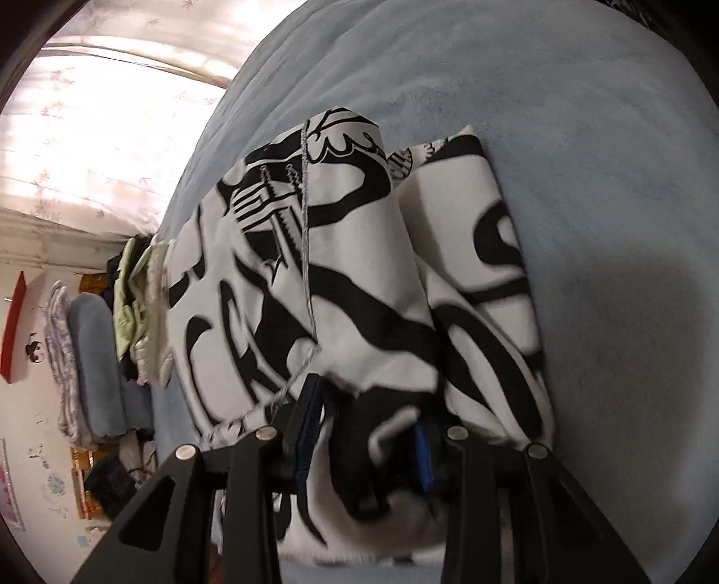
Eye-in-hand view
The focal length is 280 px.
How long would a straight line from the point at (x=370, y=285) to the point at (x=399, y=488) be in cm? Reply in plain English.
Roughly 7.8 cm in a straight line.
Assess if the point at (x=358, y=127) is at a larger distance from the camera than the point at (x=399, y=488).
Yes.
Tell me: the point at (x=561, y=181) or the point at (x=352, y=143), which is nearer the camera? Reply in plain English.
The point at (x=561, y=181), by the look of it.
Quick one: the point at (x=558, y=270) nearer the lens than the point at (x=324, y=139)?
Yes.
How far off is the point at (x=370, y=285) from whoever took this picture in cm? Reply in plain English.
Roughly 10.2 cm.
